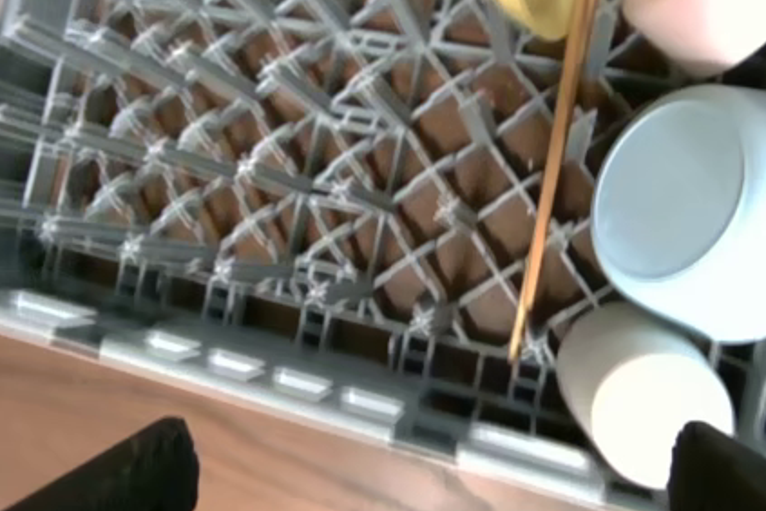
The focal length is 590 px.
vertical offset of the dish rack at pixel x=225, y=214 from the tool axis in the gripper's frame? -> Down: 8.0 cm
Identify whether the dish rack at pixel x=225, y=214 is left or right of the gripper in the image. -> Left
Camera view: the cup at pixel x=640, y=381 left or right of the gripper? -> Right
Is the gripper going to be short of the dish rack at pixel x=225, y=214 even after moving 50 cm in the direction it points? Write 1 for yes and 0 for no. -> 0
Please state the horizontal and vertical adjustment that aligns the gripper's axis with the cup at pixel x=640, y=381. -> Right: 9.0 cm; down: 8.5 cm
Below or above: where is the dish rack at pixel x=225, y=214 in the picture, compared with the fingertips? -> Above
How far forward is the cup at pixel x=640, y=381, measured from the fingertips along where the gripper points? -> About 12.3 cm
